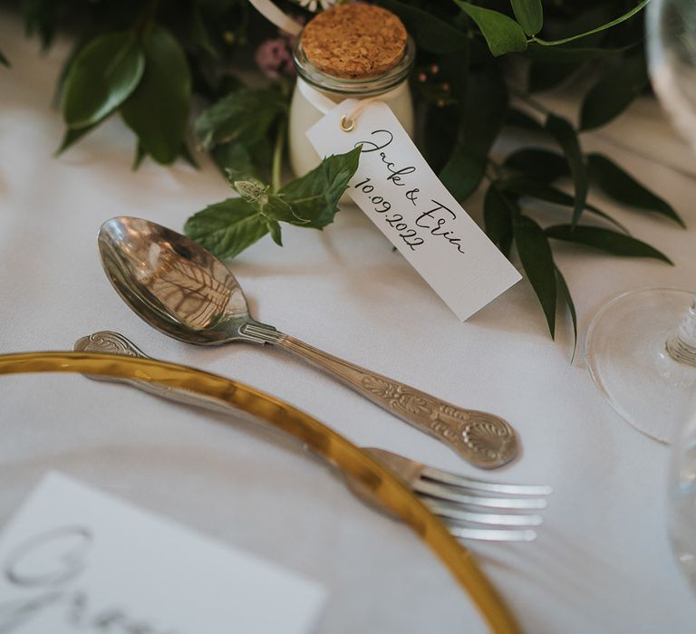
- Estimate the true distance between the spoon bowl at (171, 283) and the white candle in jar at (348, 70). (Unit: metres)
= 0.105
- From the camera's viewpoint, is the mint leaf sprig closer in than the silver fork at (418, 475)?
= nope
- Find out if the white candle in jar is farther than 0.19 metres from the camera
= yep
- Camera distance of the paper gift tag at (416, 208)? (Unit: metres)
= 0.403
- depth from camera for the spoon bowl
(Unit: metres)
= 0.399
